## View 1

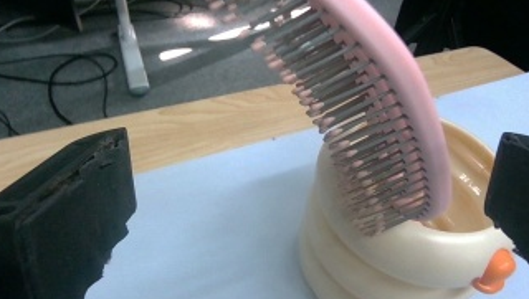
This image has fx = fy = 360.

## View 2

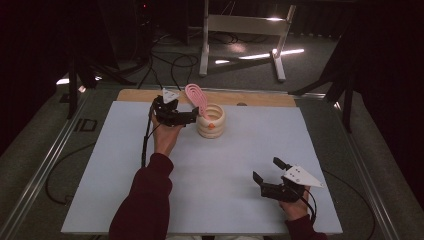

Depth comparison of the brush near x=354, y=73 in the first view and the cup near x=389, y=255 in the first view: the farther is the cup.
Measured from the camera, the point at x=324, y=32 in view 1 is 7.9 cm away.
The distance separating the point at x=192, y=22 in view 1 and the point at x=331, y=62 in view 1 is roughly 181.0 cm.
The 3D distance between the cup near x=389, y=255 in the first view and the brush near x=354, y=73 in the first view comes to 9.9 cm.
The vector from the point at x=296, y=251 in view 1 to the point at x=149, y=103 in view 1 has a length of 118.2 cm.
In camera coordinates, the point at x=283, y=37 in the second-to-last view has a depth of 8.2 cm.
